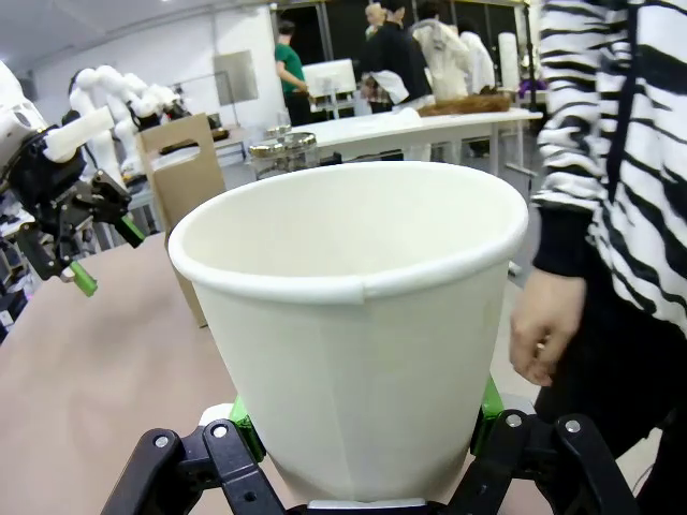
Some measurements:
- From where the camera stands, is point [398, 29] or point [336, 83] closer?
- Point [398, 29].
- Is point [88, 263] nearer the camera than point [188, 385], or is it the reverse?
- Point [188, 385].
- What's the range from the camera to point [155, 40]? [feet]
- 15.0 ft.
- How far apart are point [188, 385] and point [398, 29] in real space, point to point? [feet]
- 9.2 ft.
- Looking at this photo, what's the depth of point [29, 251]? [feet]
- 1.0 ft.
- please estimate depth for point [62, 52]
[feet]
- 13.0 ft.
